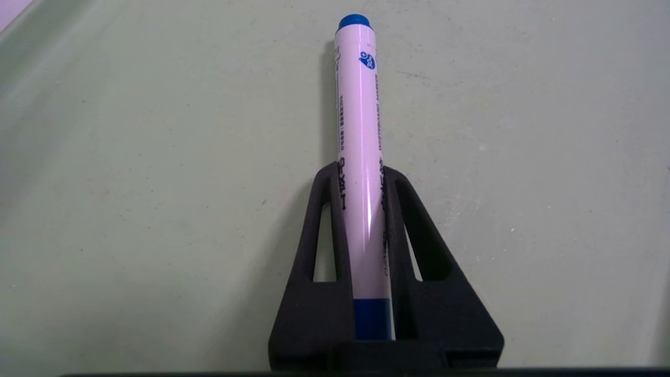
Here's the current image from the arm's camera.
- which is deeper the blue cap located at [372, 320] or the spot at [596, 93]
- The spot at [596, 93] is more distant.
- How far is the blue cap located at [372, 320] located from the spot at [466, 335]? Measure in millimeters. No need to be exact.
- About 32 mm apart.
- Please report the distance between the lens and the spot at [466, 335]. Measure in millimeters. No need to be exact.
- Roughly 67 mm.
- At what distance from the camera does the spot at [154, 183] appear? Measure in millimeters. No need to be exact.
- Close to 111 mm.
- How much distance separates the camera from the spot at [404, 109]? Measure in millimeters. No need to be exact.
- 121 mm, roughly.
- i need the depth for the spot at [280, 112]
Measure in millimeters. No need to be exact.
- I'd estimate 119 mm.
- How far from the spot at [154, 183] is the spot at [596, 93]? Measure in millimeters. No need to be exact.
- Roughly 163 mm.
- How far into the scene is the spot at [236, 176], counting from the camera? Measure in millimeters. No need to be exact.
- Estimated at 112 mm.
